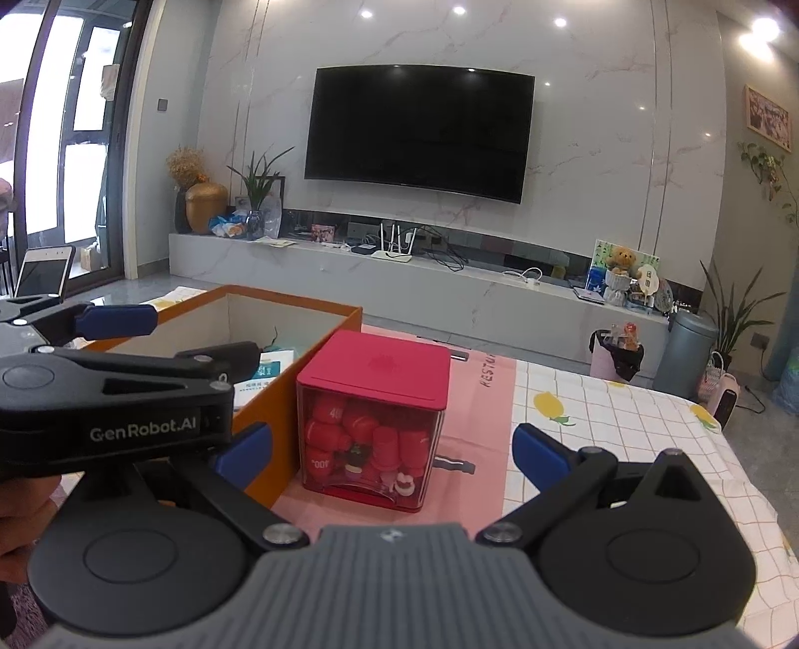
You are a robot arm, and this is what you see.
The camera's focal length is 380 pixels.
> Starting at the middle of the photo, does the path to the orange box at pixel <228, 314> head towards or away from the right border?
away from
> Which side edge of the image, right or left, would the orange box at pixel <228, 314> reach if pushed sideways along the longest route out?
right
